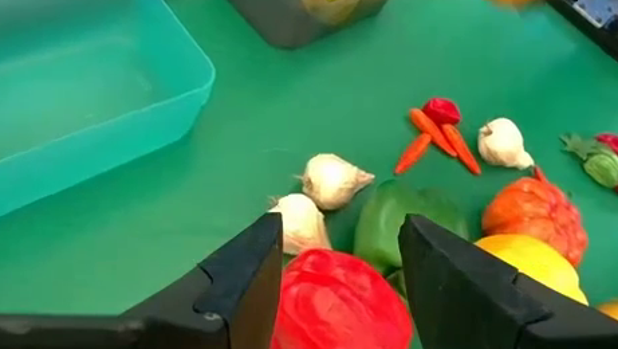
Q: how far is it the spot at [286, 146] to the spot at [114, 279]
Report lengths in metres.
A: 0.163
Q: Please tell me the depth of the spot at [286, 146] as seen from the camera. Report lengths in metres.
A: 0.358
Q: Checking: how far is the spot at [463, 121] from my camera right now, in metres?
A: 0.449
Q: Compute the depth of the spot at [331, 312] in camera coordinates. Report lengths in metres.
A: 0.229
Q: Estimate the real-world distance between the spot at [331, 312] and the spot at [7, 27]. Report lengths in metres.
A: 0.287
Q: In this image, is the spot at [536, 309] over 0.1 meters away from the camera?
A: no
